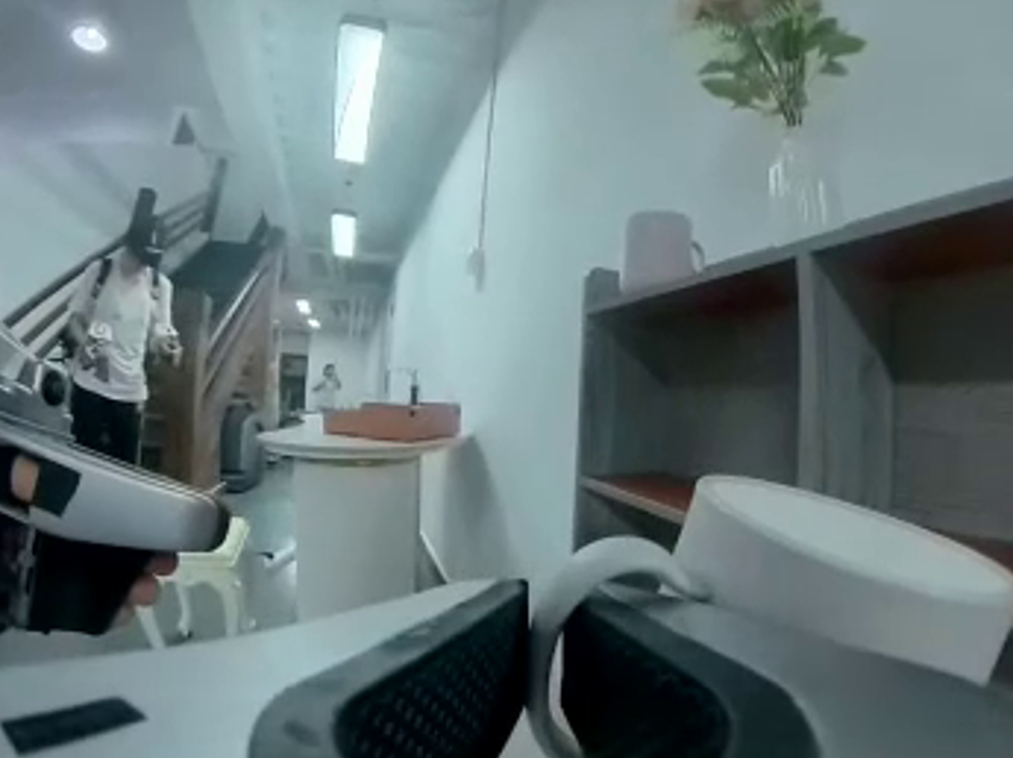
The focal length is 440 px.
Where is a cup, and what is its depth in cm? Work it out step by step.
Location: (662, 254)
Opposite edges: (623, 251), (700, 251)
Span in pixels = 700 - 623 = 77 px
Actual span ≈ 8.9 cm
Distance from the camera = focal length × actual span / span in pixels = 440 × 8.9 / 77 = 50.9 cm
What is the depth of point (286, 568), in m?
1.81
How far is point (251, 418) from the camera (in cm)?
311.7
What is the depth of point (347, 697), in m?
0.05
